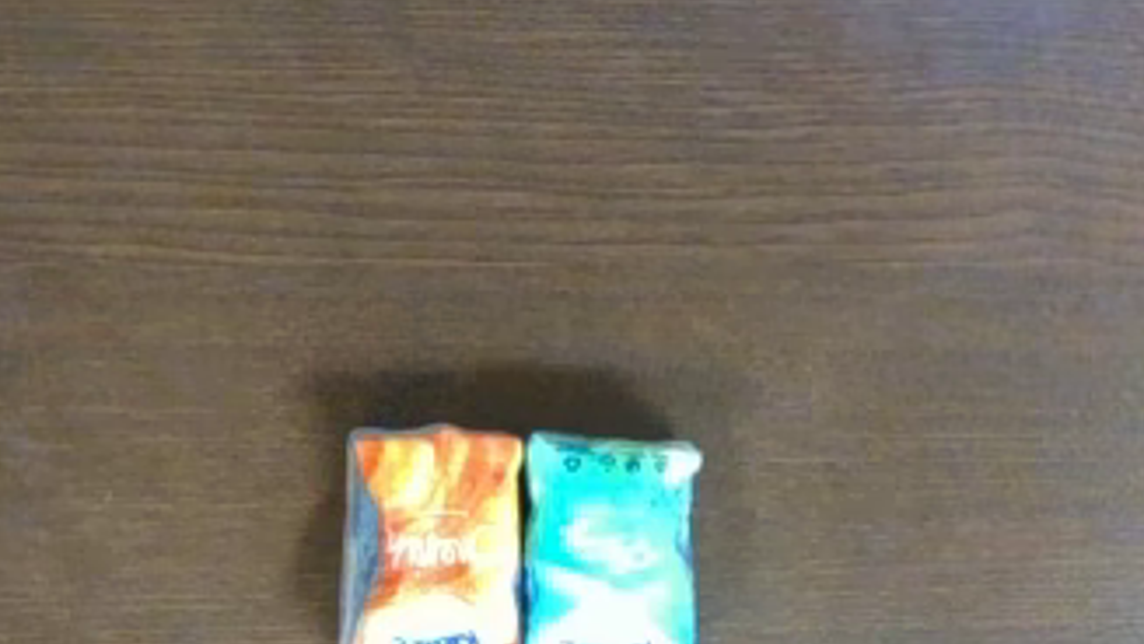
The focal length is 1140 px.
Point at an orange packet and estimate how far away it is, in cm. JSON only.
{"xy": [432, 516], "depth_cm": 32.7}
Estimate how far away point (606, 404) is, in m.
0.356
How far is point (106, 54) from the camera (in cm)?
34.5
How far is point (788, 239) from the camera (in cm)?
35.6
